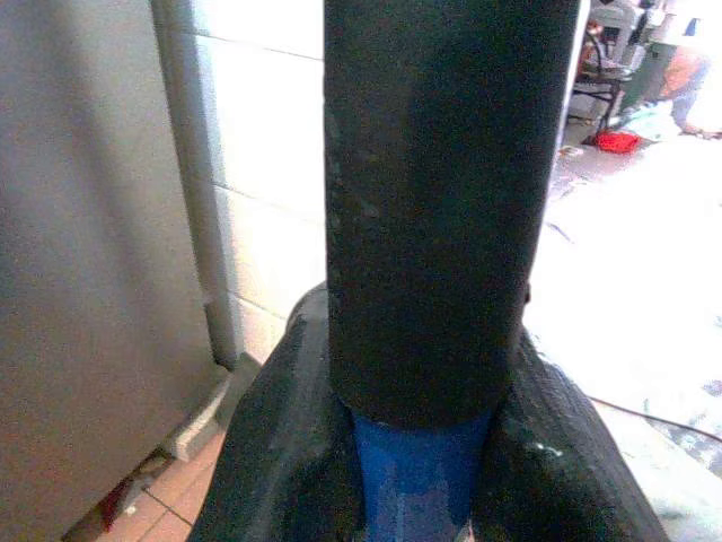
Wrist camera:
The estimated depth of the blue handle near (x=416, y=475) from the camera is 2.5 in.
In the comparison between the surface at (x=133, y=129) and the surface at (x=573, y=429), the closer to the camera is the surface at (x=573, y=429).
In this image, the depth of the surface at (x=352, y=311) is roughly 2.2 in.
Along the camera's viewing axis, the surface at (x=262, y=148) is 26.7 in out.
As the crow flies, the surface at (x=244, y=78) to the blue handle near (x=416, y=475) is 26.0 in.
